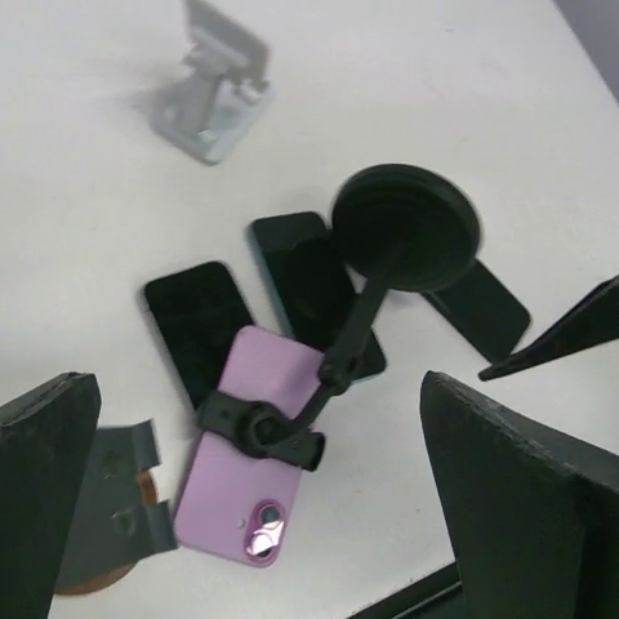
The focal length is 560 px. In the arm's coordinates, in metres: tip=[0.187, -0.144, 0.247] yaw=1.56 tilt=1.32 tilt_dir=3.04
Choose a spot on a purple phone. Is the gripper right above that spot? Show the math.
Purple phone: pixel (237, 495)
Going straight down, the gripper lands at: (153, 478)
Gap right in the picture ≈ 0.062 m
Gap up in the picture ≈ 0.000 m
Picture right, in the arm's axes = (cos(yaw), sin(yaw)) = (cos(1.56), sin(1.56)) = (0.011, 1.000)
Picture up, in the arm's axes = (-sin(yaw), cos(yaw)) = (-1.000, 0.011)
Move = gap right * picture right + gap up * picture up = 0.062 * (0.011, 1.000) + 0.000 * (-1.000, 0.011) = (0.001, 0.062) m
Target = tip + move = (0.187, -0.144) + (0.001, 0.062) = (0.188, -0.082) m
Distance to move = sqrt(0.001^2 + 0.062^2) = 0.062 m
Lined up (within 0.02 m)? 0.062 >= 0.02, so no
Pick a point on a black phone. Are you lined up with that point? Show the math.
Black phone: pixel (200, 312)
Going straight down, the gripper lands at: (153, 478)
Gap right in the picture ≈ 0.030 m
Gap up in the picture ≈ 0.122 m
Picture right, in the arm's axes = (cos(yaw), sin(yaw)) = (cos(1.56), sin(1.56)) = (0.011, 1.000)
Picture up, in the arm's axes = (-sin(yaw), cos(yaw)) = (-1.000, 0.011)
Move = gap right * picture right + gap up * picture up = 0.030 * (0.011, 1.000) + 0.122 * (-1.000, 0.011) = (-0.122, 0.031) m
Target = tip + move = (0.187, -0.144) + (-0.122, 0.031) = (0.065, -0.113) m
Distance to move = sqrt((-0.122)^2 + 0.031^2) = 0.126 m
Lined up (within 0.02 m)? 0.126 >= 0.02, so no
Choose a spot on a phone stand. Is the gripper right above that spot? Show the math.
Phone stand: pixel (208, 119)
Going straight down, the gripper lands at: (153, 478)
Gap right in the picture ≈ 0.019 m
Gap up in the picture ≈ 0.269 m
Picture right, in the arm's axes = (cos(yaw), sin(yaw)) = (cos(1.56), sin(1.56)) = (0.011, 1.000)
Picture up, in the arm's axes = (-sin(yaw), cos(yaw)) = (-1.000, 0.011)
Move = gap right * picture right + gap up * picture up = 0.019 * (0.011, 1.000) + 0.269 * (-1.000, 0.011) = (-0.269, 0.022) m
Target = tip + move = (0.187, -0.144) + (-0.269, 0.022) = (-0.082, -0.122) m
Distance to move = sqrt((-0.269)^2 + 0.022^2) = 0.270 m
Lined up (within 0.02 m)? 0.270 >= 0.02, so no
